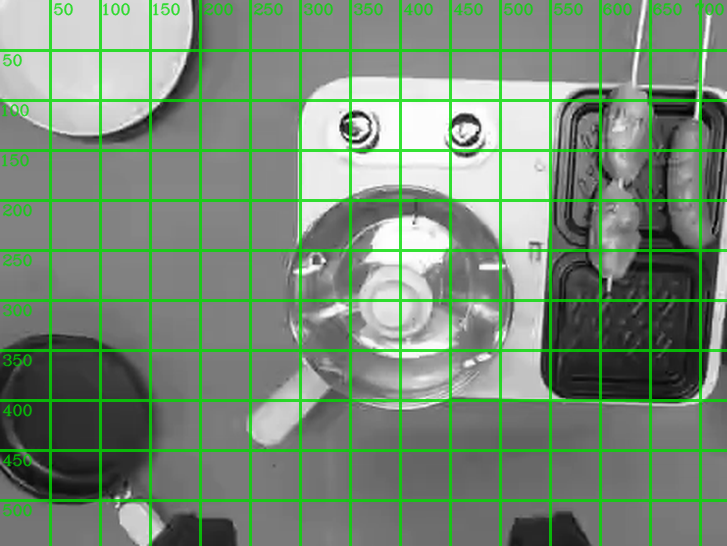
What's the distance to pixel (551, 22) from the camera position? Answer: 22 inches.
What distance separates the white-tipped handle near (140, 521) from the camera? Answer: 24 inches.
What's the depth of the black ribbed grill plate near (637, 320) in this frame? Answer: 20 inches.
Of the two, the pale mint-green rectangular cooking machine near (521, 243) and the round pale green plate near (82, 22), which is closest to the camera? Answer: The pale mint-green rectangular cooking machine.
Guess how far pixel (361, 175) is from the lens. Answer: 21 inches.
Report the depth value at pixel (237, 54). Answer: 23 inches.
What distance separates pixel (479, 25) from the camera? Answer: 22 inches.
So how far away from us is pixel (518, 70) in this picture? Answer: 22 inches.
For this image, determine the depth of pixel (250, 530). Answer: 24 inches.
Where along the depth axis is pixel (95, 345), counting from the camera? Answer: 24 inches.
